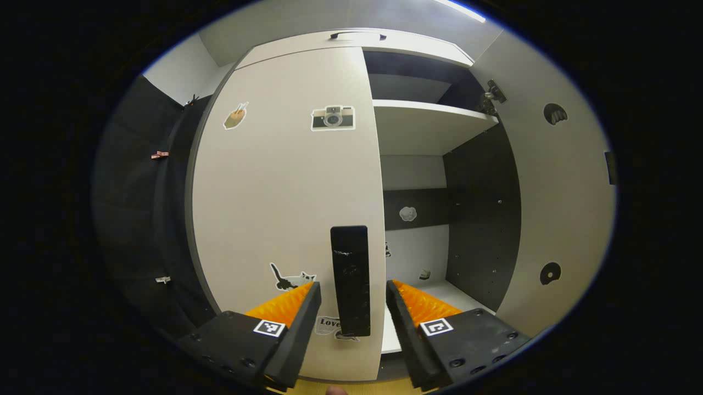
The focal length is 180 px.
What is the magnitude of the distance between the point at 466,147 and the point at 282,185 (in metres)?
0.417

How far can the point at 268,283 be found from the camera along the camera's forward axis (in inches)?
6.76

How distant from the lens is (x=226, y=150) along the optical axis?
180 millimetres

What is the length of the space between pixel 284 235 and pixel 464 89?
1.566 ft

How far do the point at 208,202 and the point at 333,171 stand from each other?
0.567ft

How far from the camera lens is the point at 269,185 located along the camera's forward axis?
7.00 inches

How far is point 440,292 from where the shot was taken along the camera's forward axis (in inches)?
15.52

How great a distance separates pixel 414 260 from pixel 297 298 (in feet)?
1.449

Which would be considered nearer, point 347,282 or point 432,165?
point 347,282

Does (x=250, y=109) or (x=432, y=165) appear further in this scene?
(x=432, y=165)

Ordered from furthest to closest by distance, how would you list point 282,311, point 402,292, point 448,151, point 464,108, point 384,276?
1. point 448,151
2. point 464,108
3. point 384,276
4. point 402,292
5. point 282,311

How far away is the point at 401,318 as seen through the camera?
8.3cm

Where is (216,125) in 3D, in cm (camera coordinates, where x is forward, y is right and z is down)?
(18.2, -20.1, -12.8)

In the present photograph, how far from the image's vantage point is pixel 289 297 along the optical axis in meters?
0.109

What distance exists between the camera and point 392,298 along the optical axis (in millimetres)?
114

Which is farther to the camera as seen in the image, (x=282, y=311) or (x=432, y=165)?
(x=432, y=165)

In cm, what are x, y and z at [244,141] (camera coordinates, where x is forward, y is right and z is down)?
(18.1, -13.4, -8.5)

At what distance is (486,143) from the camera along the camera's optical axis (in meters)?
0.266

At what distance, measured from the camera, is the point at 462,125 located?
0.264m

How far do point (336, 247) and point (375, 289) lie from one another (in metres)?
0.085

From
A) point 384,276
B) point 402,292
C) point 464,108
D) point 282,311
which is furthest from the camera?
point 464,108

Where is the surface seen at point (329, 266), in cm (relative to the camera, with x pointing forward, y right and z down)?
(17.3, -2.2, 7.9)

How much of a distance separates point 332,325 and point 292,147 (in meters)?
0.251
